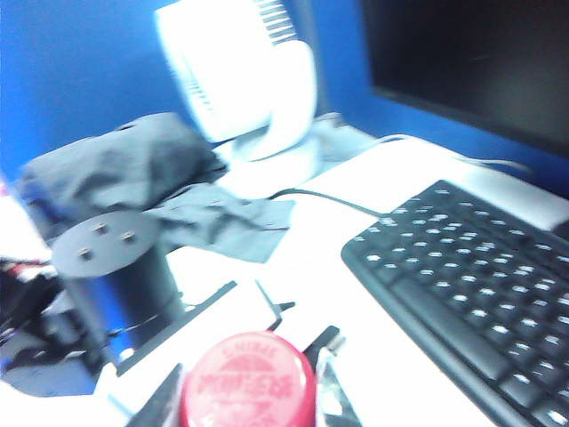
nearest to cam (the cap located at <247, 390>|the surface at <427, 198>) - the cap located at <247, 390>
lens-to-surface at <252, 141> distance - 62 centimeters
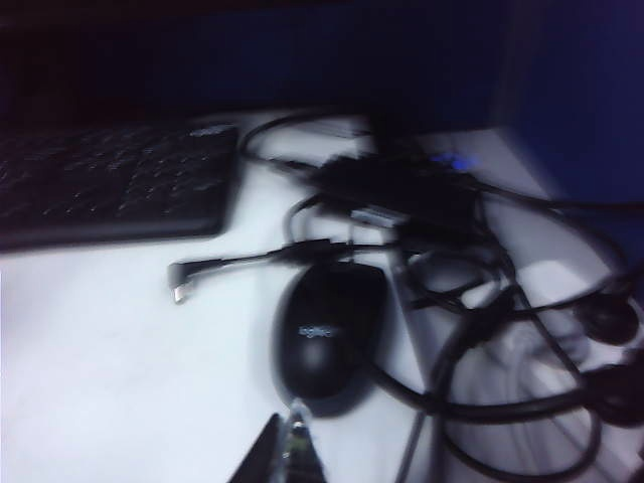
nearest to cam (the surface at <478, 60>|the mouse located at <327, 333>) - the mouse located at <327, 333>
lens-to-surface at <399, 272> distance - 36 centimeters
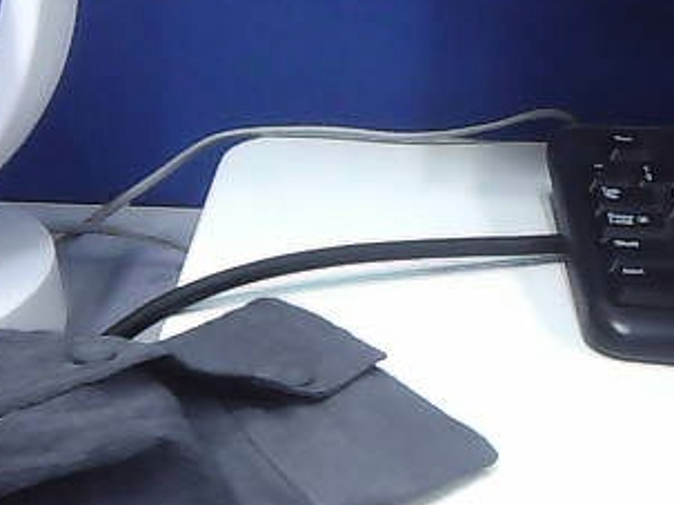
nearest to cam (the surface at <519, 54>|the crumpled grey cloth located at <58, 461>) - the crumpled grey cloth located at <58, 461>
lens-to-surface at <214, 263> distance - 40 centimeters
